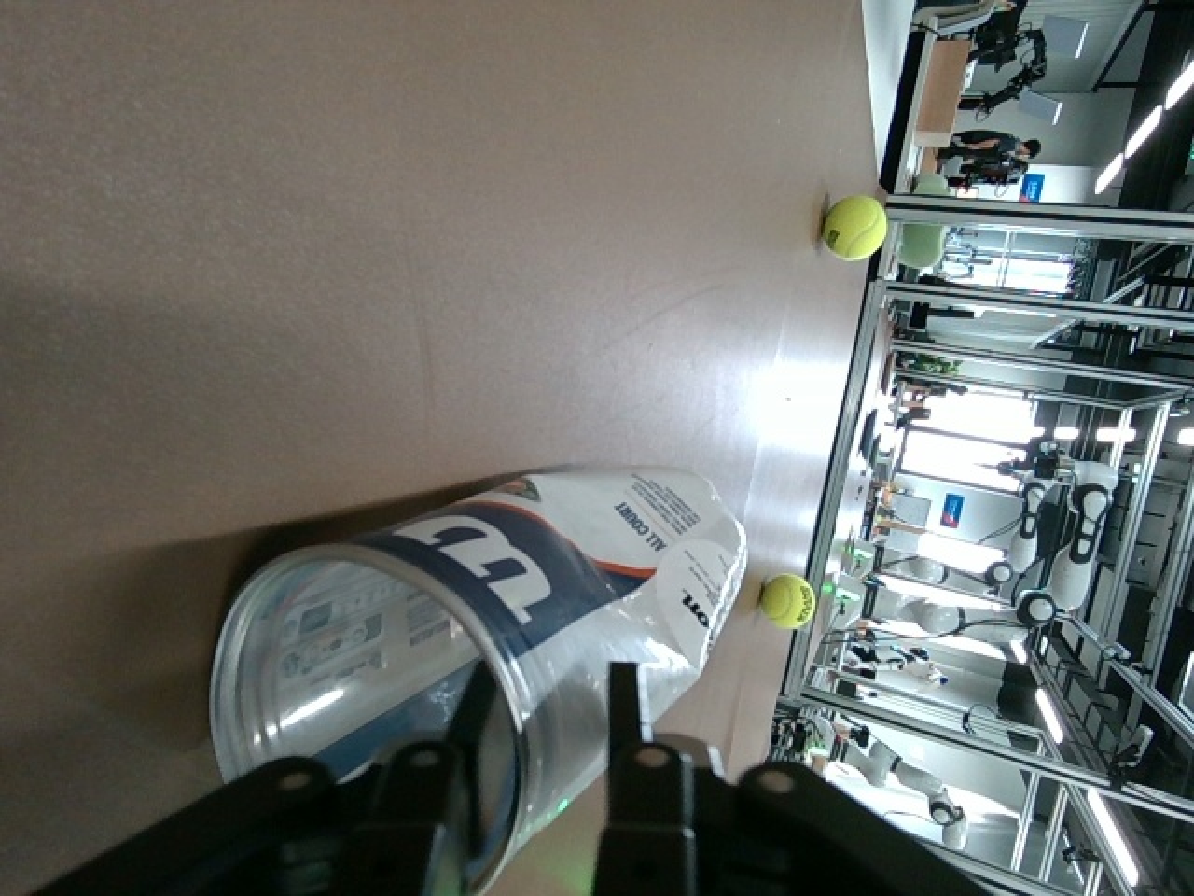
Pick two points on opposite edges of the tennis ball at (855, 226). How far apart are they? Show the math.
Actual size ≈ 6.6 cm
Opposite edges: (855, 196), (855, 258)
Size in pixels = 258 - 196 = 62 px
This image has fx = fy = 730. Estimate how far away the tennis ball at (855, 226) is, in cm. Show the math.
Depth = focal length × actual size / size in pixels = 730 × 6.6 / 62 = 77.7 cm
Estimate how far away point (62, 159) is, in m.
0.107
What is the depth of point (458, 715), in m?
0.136
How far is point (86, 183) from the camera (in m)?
0.111
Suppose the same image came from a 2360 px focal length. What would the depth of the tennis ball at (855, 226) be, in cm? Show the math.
Depth = focal length × actual size / size in pixels = 2360 × 6.6 / 62 = 251.2 cm
